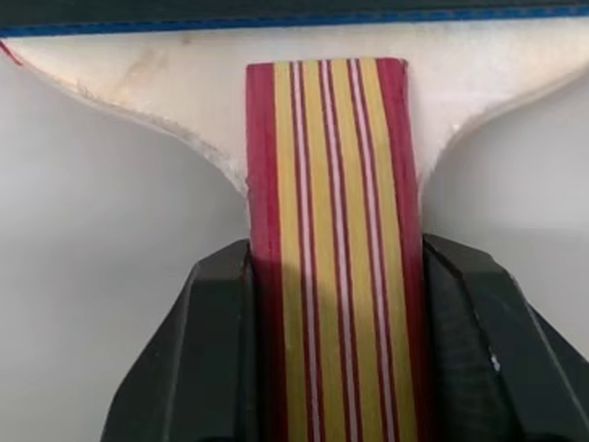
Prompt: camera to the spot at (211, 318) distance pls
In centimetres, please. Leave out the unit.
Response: 6.8

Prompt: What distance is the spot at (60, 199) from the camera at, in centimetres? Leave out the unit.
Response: 11.4

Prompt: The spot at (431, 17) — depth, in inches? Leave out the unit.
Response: 4.0

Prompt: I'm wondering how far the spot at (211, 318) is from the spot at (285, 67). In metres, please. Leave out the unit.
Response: 0.044

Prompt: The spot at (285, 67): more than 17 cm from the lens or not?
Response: no

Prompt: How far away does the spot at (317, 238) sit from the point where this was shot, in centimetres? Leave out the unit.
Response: 8.5

